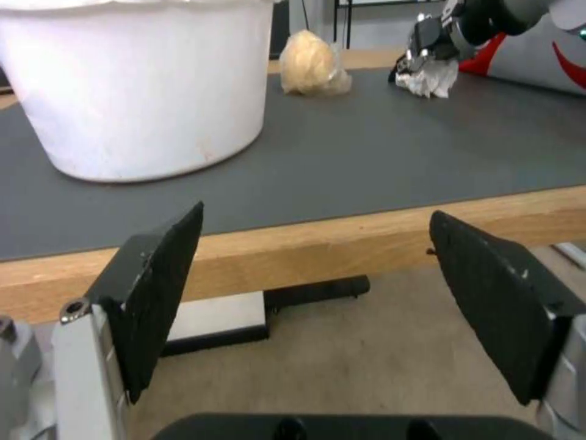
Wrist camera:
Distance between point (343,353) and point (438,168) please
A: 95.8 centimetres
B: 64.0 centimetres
A: 95.8 centimetres

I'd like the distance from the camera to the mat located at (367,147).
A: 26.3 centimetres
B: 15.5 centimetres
A: 26.3 centimetres

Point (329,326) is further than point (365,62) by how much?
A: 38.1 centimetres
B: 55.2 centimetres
B: 55.2 centimetres

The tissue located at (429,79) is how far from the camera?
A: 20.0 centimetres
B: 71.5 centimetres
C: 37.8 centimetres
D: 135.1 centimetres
C: 37.8 centimetres

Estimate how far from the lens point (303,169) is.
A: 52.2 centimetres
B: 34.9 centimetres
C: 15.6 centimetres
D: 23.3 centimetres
D: 23.3 centimetres

